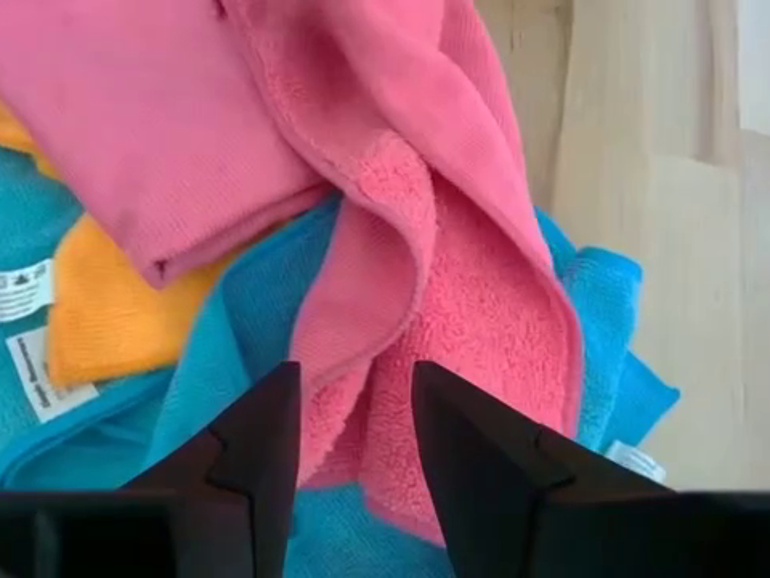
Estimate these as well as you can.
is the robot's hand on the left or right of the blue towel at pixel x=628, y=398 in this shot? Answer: left
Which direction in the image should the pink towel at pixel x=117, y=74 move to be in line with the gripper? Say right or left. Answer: right
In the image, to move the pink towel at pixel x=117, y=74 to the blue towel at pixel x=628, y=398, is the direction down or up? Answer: down
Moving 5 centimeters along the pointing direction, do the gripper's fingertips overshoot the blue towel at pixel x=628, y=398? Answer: Nope
